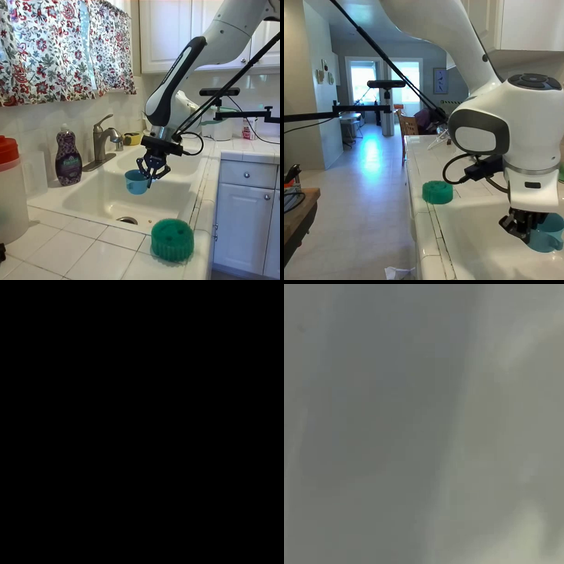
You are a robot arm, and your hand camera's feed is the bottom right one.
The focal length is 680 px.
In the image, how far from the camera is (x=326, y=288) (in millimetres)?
349

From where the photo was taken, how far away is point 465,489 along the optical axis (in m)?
0.37

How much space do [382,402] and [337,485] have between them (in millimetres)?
48

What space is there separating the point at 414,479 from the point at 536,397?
0.264ft

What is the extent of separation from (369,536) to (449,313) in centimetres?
12.4

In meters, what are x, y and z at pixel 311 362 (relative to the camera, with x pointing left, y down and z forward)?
(0.054, -0.029, 0.352)

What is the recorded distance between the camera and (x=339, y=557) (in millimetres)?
362

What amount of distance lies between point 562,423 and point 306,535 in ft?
0.49

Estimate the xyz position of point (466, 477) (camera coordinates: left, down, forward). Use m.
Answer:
(-0.023, 0.029, 0.369)

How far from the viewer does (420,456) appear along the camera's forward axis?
36.4cm

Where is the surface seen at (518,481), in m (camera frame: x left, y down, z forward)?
(-0.052, 0.032, 0.374)

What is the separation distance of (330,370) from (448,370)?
0.06 metres

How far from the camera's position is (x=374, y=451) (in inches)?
14.20

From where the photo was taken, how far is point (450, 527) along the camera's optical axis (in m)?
0.37

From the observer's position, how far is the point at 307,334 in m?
0.35

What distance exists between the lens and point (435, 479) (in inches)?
14.45

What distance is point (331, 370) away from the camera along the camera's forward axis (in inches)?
13.92

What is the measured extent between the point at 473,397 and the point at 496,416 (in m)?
0.02
